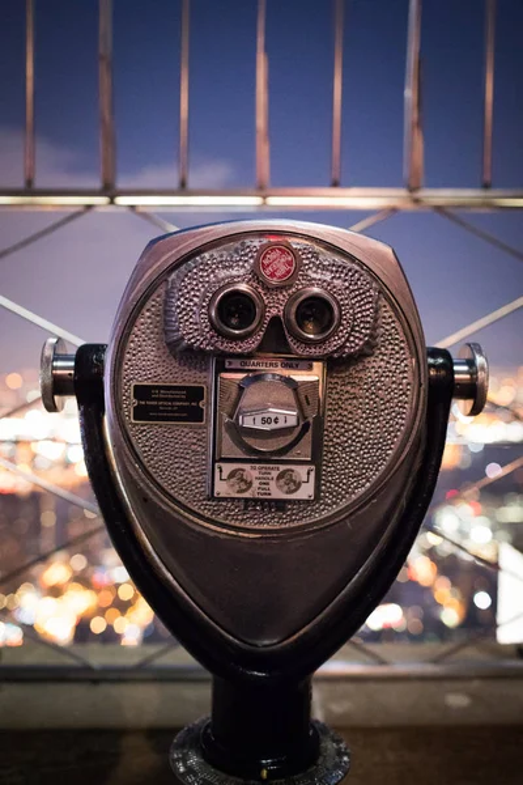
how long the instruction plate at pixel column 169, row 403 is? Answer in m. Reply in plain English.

close to 0.064 metres

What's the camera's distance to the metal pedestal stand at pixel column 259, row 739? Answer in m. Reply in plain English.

Roughly 1.214 metres from the viewpoint.

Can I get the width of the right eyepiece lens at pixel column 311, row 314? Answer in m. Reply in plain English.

My estimate is 0.049 metres.

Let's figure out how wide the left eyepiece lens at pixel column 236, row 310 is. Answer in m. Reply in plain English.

That'd be about 0.048 metres.

